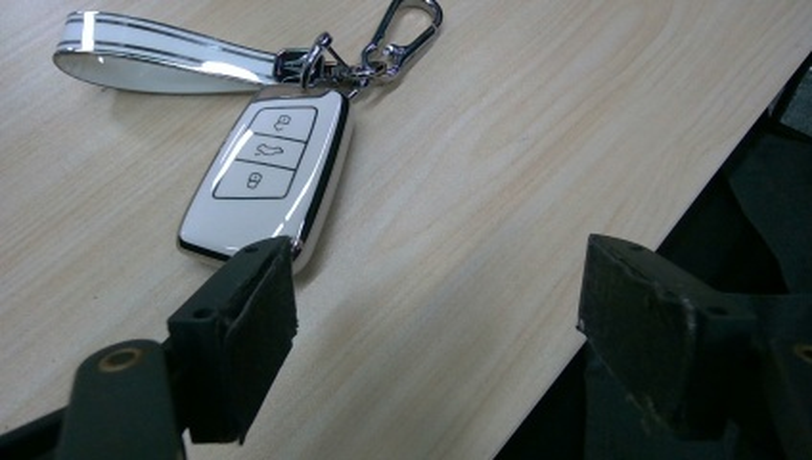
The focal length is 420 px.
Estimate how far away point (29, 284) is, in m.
0.128
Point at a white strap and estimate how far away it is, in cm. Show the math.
Location: (123, 52)
Edges: (161, 91), (173, 27)
Span in pixels = √((173 − 161)² + (91 − 27)²) = 65 px
Real span ≈ 2.2 cm
Distance from the camera = focal length × real span ÷ span in pixels = 420 × 2.2 ÷ 65 = 14.2 cm
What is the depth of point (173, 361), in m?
0.063
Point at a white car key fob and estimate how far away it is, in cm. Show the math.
Location: (263, 196)
Edges: (218, 155), (331, 195)
Span in pixels = √((331 − 218)² + (195 − 155)²) = 120 px
Real span ≈ 3.7 cm
Distance from the camera = focal length × real span ÷ span in pixels = 420 × 3.7 ÷ 120 = 12.9 cm
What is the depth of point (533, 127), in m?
0.150
